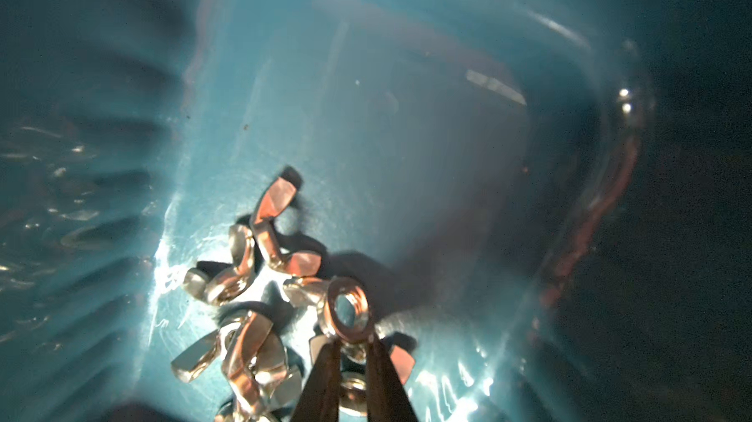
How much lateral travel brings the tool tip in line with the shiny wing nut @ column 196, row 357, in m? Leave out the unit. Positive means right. -0.055
